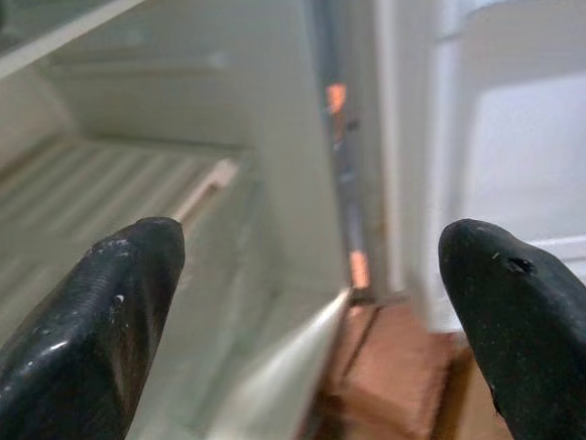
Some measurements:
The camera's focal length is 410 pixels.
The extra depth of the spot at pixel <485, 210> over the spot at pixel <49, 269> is 114 millimeters.
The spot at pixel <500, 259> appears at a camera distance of 75 millimeters.
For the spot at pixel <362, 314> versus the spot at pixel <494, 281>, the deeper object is the spot at pixel <362, 314>.
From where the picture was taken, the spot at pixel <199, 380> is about 420 millimeters away.
